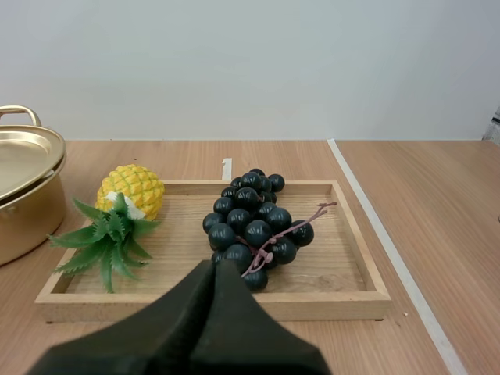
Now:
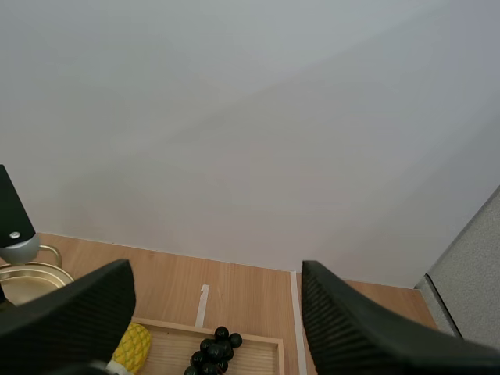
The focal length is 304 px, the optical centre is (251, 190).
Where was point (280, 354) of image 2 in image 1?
[336, 191]
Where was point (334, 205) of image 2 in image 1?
[368, 15]
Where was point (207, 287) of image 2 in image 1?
[229, 159]
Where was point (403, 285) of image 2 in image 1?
[469, 138]
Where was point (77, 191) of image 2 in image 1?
[54, 62]
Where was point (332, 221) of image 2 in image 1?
[368, 45]
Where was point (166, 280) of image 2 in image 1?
[179, 159]
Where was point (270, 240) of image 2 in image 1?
[296, 93]
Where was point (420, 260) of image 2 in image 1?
[487, 89]
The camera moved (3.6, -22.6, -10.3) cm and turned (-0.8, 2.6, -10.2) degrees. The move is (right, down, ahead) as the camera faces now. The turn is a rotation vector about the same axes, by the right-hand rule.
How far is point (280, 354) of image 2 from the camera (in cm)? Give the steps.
Same point in image 1: (336, 191)
Lens distortion: small
Without the rotation = (336, 191) rotated by (0.8, -2.6, 10.2) degrees = (320, 200)
Parallax in y = 200 − 354 = -154 px
Pixels from centre = 200 − 190 = 10 px
Depth = (focal length × move down − pixels from centre × move ahead) ÷ parallax = (304 × (-22.6) − 10 × (-10.3)) ÷ (-154) = (-6870.4 − (-103)) ÷ (-154) = -6767.4 ÷ (-154) = 43.9 cm
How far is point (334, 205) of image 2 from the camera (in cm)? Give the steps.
Same point in image 1: (368, 15)
Lens distortion: small
Without the rotation = (368, 15) rotated by (0.8, -2.6, 10.2) degrees = (382, 35)
Parallax in y = 35 − 205 = -170 px
Pixels from centre = 35 − 190 = -155 px
Depth = (focal length × move down − pixels from centre × move ahead) ÷ parallax = (304 × (-22.6) − (-155) × (-10.3)) ÷ (-170) = (-6870.4 − 1596.5) ÷ (-170) = -8466.9 ÷ (-170) = 49.8 cm
